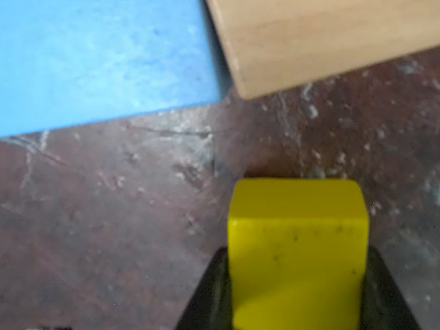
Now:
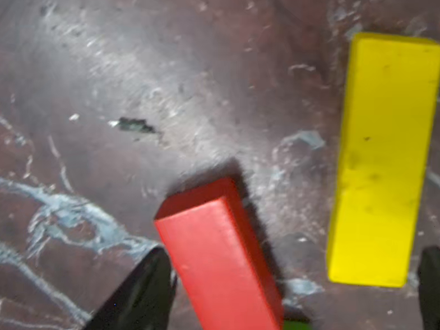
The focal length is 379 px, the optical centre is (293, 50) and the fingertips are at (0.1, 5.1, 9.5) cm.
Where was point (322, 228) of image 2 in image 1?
out of view
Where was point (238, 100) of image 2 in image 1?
[190, 294]
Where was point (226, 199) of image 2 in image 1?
out of view
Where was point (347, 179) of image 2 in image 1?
out of view
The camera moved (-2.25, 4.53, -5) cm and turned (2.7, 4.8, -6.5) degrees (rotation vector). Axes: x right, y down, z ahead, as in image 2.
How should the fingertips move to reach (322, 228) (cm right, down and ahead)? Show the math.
Match in image 1: out of view, so can't triangulate
Estimated depth ≈ 15.9 cm
Right of the camera ≈ 1.2 cm
Down from the camera ≈ 7.0 cm
From the fingertips = (right, down, depth) - fingertips = (1.2, 7.0, 15.9) - (0.1, 5.1, 9.5) = (1.1, 1.9, 6.4) cm
Between the fingers? no
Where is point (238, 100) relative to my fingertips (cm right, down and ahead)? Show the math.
Match in image 1: (190, 294)
Lens distortion: small
With the camera's turn undone = (190, 294) rotated by (-2.7, -4.8, 6.5) degrees = (121, 312)
Shift in y = 312 - 100 = 212 px
Pixels from centre = 312 - 50 = 262 px
Depth = (focal length · move down - pixels from centre · move ahead) / shift = (379 · 4.53 - 262 · (-5)) / 212 = (1716.87 - (-1310)) / 212 = 3026.87 / 212 = 14.3 cm
Right of the camera ≈ -2.1 cm
Down from the camera ≈ 1.7 cm
From the fingertips = (right, down, depth) - fingertips = (-2.1, 1.7, 14.3) - (0.1, 5.1, 9.5) = (-2.2, -3.4, 4.8) cm
Between the fingers? no
